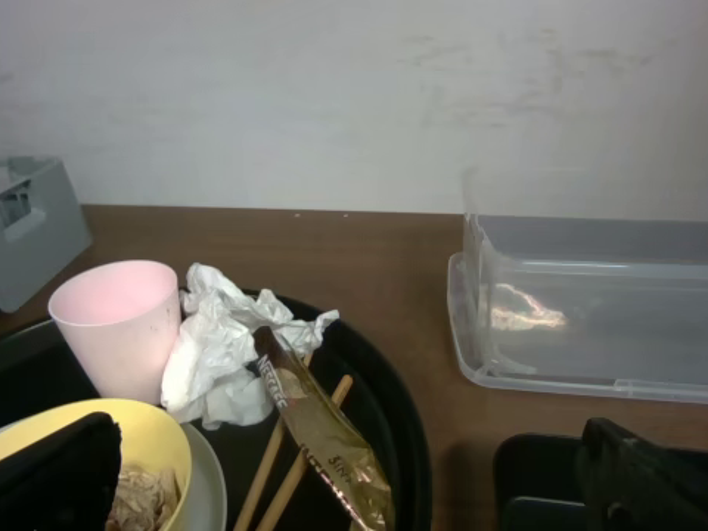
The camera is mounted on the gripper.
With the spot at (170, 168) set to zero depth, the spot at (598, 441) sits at -54.7 cm.
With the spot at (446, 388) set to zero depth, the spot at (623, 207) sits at 23.9 cm.
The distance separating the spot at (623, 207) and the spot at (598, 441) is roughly 58.2 cm.
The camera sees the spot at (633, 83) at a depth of 51.9 cm.
